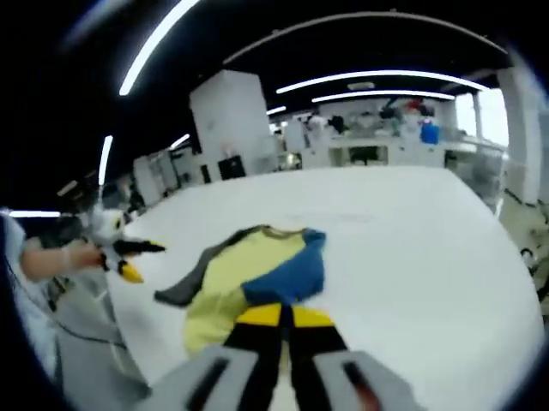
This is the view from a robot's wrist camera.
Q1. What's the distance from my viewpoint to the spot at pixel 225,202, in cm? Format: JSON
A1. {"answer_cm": 87.7}

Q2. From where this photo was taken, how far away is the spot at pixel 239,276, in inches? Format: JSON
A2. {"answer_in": 13.7}

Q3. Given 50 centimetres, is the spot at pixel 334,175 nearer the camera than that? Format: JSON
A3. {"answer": false}

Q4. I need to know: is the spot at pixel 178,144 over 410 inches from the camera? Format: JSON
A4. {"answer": false}

